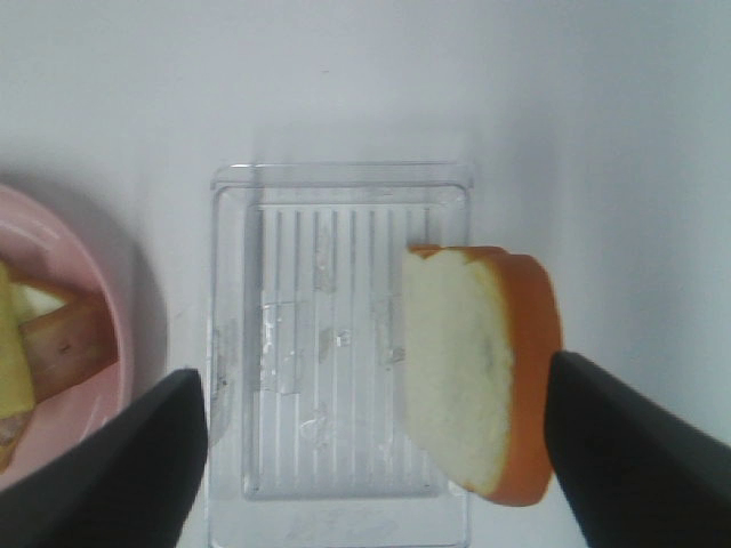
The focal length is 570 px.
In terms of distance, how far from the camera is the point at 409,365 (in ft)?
1.053

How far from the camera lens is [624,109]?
0.341 meters

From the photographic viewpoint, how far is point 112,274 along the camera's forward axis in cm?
33.7

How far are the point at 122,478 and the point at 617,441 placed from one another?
7.5 centimetres

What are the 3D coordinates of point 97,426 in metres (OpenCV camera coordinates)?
(-0.154, 0.100, 0.332)

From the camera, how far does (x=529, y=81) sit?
34.0 centimetres

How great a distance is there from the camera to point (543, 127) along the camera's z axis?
1.117 ft

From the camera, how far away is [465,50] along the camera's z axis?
340 millimetres

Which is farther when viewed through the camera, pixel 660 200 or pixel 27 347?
pixel 660 200

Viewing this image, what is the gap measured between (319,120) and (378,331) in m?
0.131

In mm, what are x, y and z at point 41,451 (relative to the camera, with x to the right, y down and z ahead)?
(-186, 114, 332)

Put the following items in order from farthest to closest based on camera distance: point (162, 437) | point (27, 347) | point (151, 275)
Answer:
point (151, 275) → point (27, 347) → point (162, 437)

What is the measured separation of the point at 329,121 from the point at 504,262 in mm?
161

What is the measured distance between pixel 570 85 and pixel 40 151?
12.33 inches

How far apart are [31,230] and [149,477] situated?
0.285 m

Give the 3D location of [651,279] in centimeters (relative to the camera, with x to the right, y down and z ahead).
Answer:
(16.9, 1.5, 34.1)

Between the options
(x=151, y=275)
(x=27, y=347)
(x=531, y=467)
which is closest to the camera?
(x=531, y=467)

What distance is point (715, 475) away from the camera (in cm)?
7.4

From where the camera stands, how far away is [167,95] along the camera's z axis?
0.337 metres

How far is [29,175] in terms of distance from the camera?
33.6cm

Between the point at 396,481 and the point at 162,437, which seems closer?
the point at 162,437

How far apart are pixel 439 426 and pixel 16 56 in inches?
12.37

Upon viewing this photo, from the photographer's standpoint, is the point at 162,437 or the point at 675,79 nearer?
the point at 162,437
